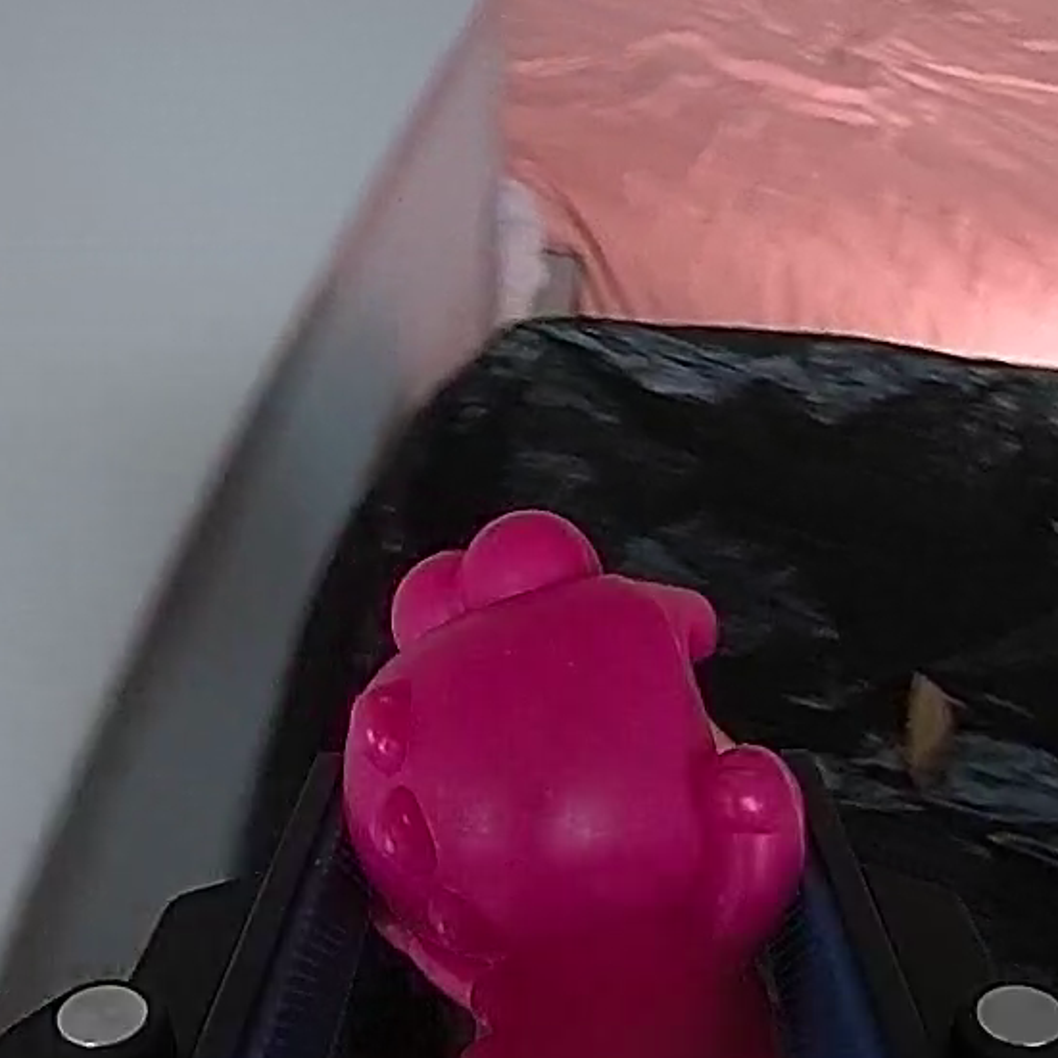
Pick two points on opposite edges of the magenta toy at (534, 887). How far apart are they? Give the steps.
Real size ≈ 3.8 cm
Opposite edges: (377, 927), (806, 819)
Size in pixels = √((806 − 377)² + (927 − 819)²) = 442 px
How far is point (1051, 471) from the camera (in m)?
0.369
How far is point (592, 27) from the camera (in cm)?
93.3
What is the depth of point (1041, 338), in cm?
77.9
